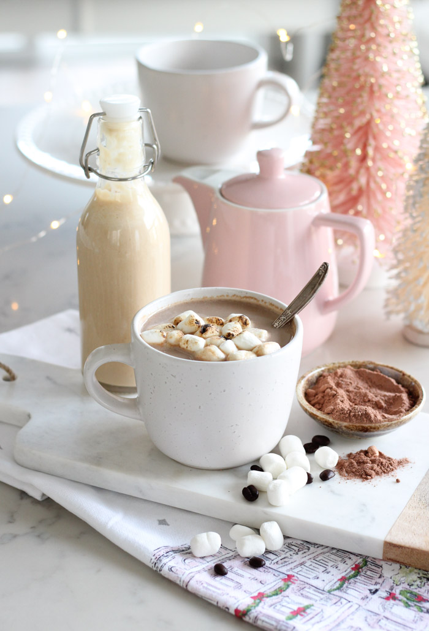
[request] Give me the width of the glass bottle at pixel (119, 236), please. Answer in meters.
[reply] 0.06 meters
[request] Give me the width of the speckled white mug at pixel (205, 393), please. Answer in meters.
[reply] 0.12 meters
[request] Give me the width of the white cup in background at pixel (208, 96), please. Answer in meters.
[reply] 0.13 meters
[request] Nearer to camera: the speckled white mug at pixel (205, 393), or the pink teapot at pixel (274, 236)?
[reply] The speckled white mug
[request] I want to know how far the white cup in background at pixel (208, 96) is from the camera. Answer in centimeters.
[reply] 88 centimeters
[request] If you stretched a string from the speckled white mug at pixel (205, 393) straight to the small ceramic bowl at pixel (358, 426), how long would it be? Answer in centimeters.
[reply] 11 centimeters
